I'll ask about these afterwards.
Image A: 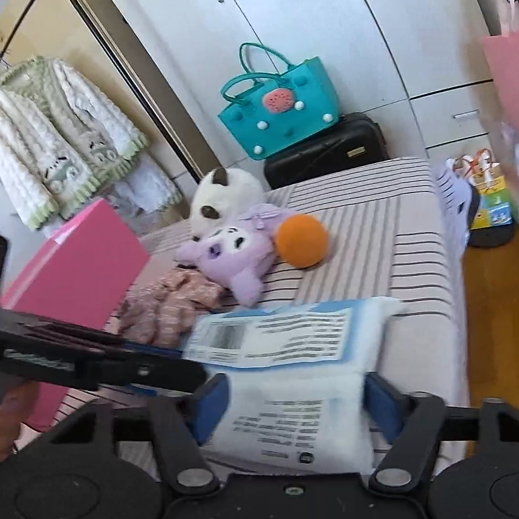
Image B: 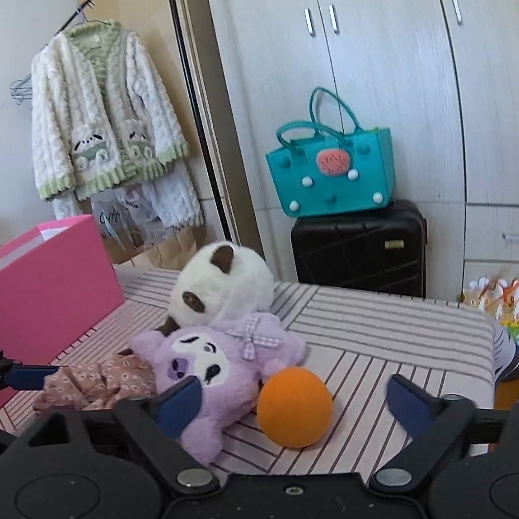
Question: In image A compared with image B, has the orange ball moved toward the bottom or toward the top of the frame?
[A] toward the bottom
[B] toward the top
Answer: B

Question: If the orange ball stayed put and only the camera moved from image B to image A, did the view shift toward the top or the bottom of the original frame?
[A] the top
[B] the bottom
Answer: B

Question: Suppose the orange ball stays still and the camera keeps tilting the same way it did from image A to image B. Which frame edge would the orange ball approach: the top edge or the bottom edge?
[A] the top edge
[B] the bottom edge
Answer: B

